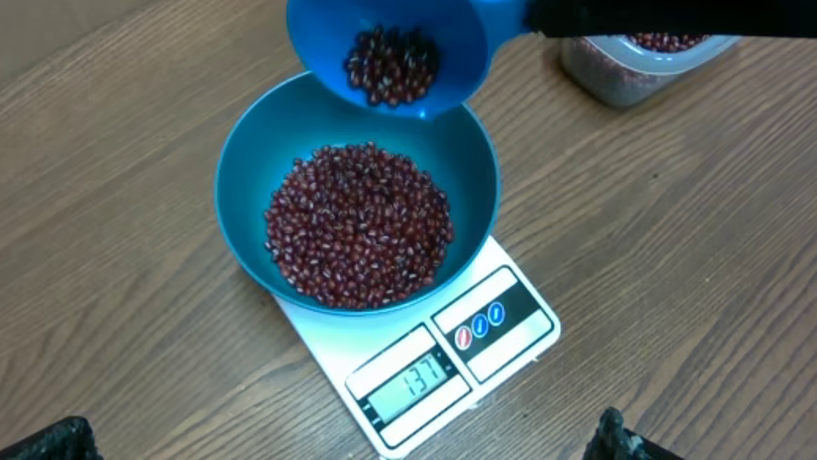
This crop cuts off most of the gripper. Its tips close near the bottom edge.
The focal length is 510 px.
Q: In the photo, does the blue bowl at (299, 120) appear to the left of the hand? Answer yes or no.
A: Yes.
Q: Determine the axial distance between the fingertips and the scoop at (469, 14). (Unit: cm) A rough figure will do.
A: Roughly 14 cm.
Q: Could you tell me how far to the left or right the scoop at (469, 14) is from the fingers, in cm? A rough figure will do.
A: 4 cm right.
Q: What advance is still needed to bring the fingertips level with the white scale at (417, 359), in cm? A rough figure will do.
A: Roughly 21 cm.
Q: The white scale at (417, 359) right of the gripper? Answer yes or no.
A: Yes.
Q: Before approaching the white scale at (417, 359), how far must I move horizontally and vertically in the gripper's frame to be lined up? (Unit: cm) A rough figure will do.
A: 5 cm right and 14 cm down.
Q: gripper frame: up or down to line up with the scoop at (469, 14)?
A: Up.
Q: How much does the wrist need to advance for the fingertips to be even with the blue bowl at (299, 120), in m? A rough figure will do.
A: Roughly 0.29 m.
